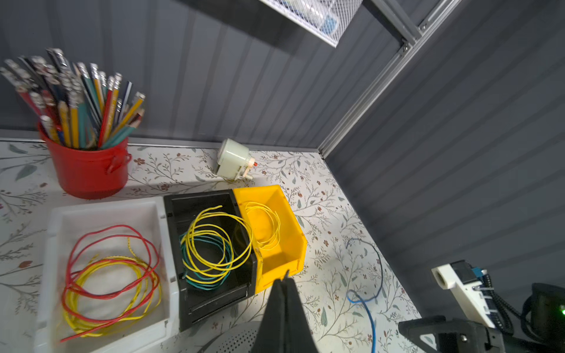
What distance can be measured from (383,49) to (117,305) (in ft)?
2.648

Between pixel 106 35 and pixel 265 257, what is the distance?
0.460 metres

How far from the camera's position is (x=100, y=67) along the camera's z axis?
13.49 inches

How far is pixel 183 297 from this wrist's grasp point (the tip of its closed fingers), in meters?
0.235

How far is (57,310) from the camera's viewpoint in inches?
8.23

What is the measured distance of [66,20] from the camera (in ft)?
0.937

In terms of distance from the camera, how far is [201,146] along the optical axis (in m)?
0.527

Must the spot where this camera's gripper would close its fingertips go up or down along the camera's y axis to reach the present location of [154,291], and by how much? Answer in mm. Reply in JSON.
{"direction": "down", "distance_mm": 109}

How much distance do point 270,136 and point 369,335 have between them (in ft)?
1.876

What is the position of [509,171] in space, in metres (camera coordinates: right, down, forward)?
(0.539, -0.013, 0.471)

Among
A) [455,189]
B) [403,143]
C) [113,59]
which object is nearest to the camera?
[113,59]

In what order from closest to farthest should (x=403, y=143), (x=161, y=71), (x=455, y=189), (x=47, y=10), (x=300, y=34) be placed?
(x=47, y=10) → (x=161, y=71) → (x=300, y=34) → (x=455, y=189) → (x=403, y=143)

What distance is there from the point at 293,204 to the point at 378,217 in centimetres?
35.5

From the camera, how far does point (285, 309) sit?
73mm

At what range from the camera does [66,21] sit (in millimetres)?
286

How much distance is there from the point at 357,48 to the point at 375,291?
0.620 metres

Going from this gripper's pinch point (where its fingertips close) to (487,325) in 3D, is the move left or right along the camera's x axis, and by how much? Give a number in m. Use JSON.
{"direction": "right", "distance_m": 0.284}

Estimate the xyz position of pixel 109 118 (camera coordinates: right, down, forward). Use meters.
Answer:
(-0.269, -0.084, 0.307)

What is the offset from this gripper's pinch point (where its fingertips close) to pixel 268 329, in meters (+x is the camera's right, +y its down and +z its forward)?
(-0.004, -0.004, -0.029)

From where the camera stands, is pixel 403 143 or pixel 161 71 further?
pixel 403 143

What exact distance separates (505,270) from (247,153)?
26.76 inches

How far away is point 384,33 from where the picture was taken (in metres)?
0.547

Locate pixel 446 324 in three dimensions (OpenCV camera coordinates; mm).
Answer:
(227, 192, 275)

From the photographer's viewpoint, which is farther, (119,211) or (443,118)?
(443,118)

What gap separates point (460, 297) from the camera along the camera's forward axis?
1.003 feet

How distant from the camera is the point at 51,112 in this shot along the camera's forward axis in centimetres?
23.0

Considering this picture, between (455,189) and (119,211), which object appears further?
(455,189)
